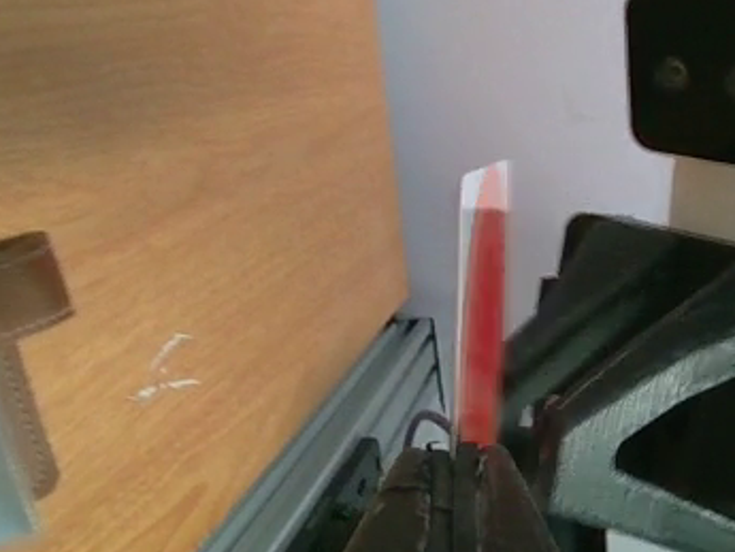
The camera sees the surface at <491, 52> at a depth of 66.7 centimeters.
Compared with the surface at <727, 235>, the surface at <307, 167> is farther from the lens by 29.6 centimeters.
The straight-line distance between the surface at <727, 235> and the surface at <37, 218> is 20.6 centimeters.
Measured point to point, the surface at <307, 167> and the surface at <143, 342> are 19.4 centimeters apart.
The distance from the camera to the surface at <37, 218> is 27.2 centimeters.
The estimated distance from the surface at <173, 158> to the surface at <491, 52> is 38.8 centimeters.
Of the surface at <173, 158> and the surface at <73, 171>, the camera is closer to the surface at <73, 171>.
The estimated depth of the surface at <143, 342> from the camera is 32.7 centimeters.
